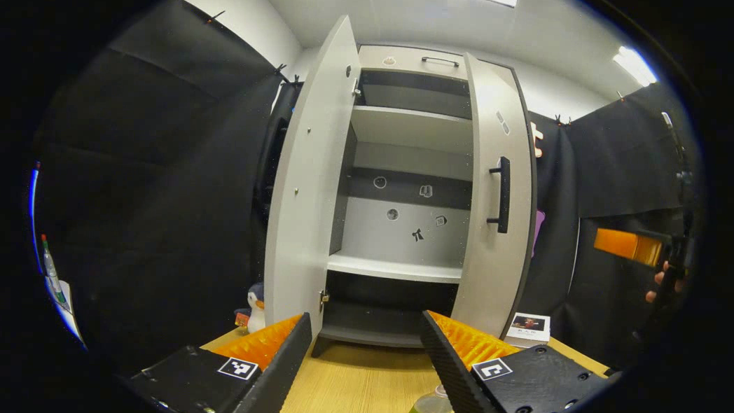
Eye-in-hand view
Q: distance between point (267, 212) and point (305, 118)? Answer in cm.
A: 85.1 centimetres
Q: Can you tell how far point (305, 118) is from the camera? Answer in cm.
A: 26.7 centimetres
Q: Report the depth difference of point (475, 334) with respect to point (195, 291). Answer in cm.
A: -53.2 centimetres
